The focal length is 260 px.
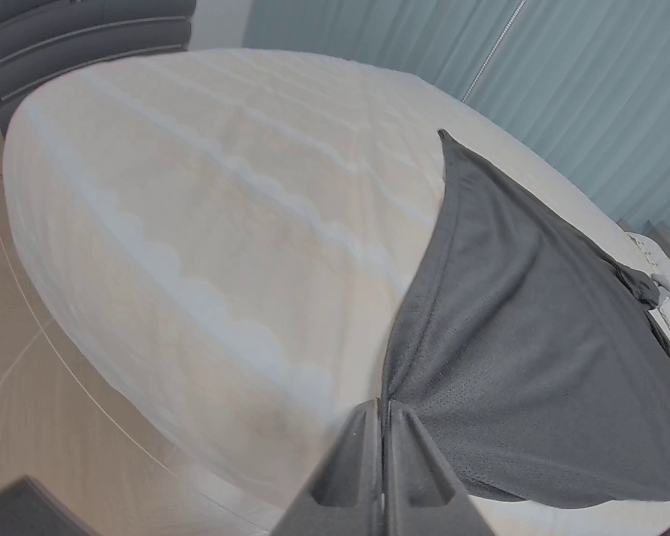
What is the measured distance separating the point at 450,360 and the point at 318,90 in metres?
0.365

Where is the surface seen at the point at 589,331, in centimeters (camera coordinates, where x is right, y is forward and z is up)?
(20.8, 14.4, -5.3)

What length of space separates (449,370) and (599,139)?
1784 mm

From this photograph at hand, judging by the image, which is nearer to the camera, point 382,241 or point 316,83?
point 382,241

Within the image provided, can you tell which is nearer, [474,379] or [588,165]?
[474,379]

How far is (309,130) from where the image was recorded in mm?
220

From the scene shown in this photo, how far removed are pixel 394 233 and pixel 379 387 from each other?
3.80 inches

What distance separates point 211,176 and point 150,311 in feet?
0.281

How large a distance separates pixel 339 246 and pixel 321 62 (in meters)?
0.548

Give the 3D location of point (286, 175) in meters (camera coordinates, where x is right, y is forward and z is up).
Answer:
(-0.033, 0.166, 0.061)

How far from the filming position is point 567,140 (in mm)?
993

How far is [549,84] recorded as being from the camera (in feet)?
2.917

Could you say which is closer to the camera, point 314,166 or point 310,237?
point 310,237

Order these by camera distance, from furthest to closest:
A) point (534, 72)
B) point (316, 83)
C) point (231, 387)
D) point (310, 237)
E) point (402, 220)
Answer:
point (534, 72), point (316, 83), point (402, 220), point (310, 237), point (231, 387)

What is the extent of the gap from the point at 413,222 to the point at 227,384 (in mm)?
150

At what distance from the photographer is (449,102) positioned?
2.545ft

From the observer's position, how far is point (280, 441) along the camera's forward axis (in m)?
0.084

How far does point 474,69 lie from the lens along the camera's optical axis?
105.7 cm

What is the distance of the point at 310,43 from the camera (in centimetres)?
138.6

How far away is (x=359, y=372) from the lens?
0.097 metres

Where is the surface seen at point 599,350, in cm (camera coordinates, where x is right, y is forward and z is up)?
(21.1, 13.3, -6.7)

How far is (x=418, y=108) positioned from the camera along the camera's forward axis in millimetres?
445

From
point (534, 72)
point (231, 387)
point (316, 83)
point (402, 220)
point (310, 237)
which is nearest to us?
point (231, 387)
